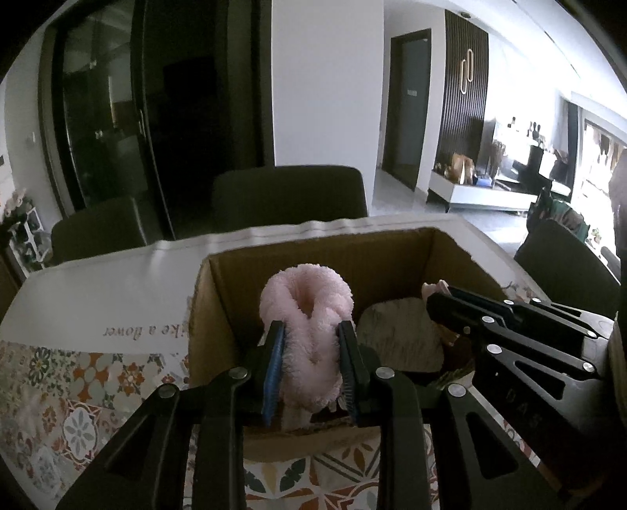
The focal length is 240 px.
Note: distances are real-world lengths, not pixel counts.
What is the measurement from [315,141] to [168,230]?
1096 mm

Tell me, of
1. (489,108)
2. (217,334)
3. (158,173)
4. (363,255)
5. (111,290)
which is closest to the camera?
(217,334)

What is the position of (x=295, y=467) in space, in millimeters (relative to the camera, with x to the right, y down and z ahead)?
(-15, 198, 177)

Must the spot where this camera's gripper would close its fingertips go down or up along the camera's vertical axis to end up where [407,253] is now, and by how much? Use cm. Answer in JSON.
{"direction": "up", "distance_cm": 4.9}

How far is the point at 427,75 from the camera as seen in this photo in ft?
5.971

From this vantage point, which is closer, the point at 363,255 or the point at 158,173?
the point at 363,255

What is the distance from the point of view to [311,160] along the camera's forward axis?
1.232 meters

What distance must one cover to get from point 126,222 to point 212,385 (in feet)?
2.001

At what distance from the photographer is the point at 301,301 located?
0.464 ft

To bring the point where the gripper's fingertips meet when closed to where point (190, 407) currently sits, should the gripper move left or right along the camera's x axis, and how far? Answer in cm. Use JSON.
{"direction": "left", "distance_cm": 4.0}

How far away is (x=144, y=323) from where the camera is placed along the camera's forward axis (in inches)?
12.15

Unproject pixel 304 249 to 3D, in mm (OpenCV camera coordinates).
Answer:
(-5, -15, 205)

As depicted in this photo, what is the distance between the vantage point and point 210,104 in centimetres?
104.3

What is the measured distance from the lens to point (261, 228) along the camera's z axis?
0.515 m

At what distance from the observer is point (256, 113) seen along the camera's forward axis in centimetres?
107.8

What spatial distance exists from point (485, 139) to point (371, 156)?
2.026 metres

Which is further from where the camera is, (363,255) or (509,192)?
(509,192)

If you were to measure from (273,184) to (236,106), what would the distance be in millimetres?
962

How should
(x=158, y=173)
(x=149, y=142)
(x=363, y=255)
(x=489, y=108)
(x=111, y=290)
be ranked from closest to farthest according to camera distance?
1. (x=363, y=255)
2. (x=111, y=290)
3. (x=149, y=142)
4. (x=158, y=173)
5. (x=489, y=108)

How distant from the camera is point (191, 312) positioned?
0.139 meters

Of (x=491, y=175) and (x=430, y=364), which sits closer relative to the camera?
(x=430, y=364)

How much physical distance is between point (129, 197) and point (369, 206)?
133.3 cm

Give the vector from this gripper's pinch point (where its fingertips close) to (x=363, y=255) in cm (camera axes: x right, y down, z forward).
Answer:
(4.9, -4.6, 9.3)

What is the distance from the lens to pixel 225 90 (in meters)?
1.013

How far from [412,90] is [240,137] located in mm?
2413

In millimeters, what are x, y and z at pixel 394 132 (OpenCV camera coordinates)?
(1188, -1906, 2880)

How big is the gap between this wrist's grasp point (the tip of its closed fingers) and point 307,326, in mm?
16
